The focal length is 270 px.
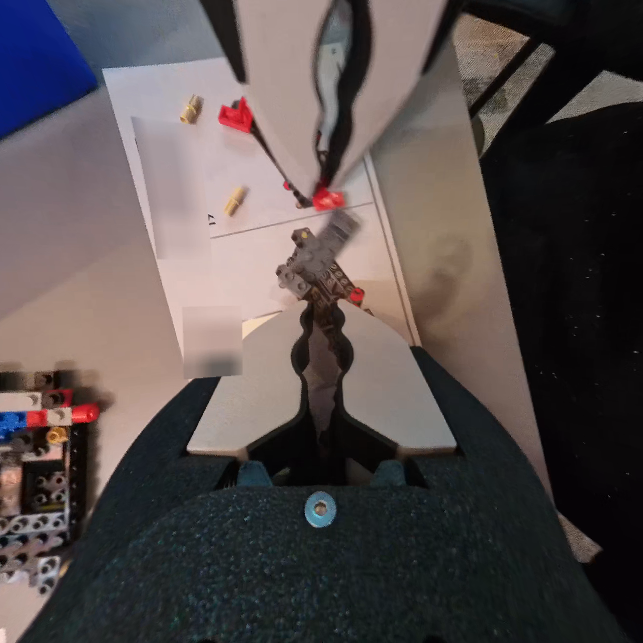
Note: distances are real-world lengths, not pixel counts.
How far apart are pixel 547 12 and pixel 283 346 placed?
1.149ft

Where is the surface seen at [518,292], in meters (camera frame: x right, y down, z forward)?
(0.142, -0.021, 0.195)

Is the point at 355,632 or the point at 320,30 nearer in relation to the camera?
the point at 355,632

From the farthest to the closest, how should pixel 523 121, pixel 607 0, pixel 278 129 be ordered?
1. pixel 523 121
2. pixel 607 0
3. pixel 278 129

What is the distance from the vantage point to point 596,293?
172 mm

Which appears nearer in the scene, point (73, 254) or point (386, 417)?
point (386, 417)

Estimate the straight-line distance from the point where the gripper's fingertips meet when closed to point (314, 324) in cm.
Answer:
1.1

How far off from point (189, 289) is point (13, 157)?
105 mm

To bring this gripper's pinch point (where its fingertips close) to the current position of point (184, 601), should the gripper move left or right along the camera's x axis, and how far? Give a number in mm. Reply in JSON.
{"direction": "left", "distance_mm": 20}

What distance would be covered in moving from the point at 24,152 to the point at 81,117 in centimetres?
3.2

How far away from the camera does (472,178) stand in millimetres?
166

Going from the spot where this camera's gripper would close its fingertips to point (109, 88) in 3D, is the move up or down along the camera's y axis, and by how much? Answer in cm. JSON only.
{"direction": "up", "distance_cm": 11.1}

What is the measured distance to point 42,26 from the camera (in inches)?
4.19

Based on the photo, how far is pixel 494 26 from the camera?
3.189 feet

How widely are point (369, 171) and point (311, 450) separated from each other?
160mm

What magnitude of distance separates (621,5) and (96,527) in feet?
1.423

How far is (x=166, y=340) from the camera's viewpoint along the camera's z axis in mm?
140

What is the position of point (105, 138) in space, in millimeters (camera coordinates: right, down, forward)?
(-112, -95, 139)

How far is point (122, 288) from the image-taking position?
0.138 m

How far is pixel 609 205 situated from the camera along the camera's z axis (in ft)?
0.602

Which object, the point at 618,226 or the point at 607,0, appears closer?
the point at 618,226

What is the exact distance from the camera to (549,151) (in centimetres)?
23.4

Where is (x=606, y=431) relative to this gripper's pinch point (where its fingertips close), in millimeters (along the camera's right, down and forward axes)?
(178, 77, 24)

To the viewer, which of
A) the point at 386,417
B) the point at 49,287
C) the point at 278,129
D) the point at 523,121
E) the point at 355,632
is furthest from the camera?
the point at 523,121

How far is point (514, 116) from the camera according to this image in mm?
359

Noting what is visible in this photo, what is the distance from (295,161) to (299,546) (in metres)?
0.121

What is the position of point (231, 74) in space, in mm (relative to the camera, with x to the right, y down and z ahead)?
(-49, -135, 148)
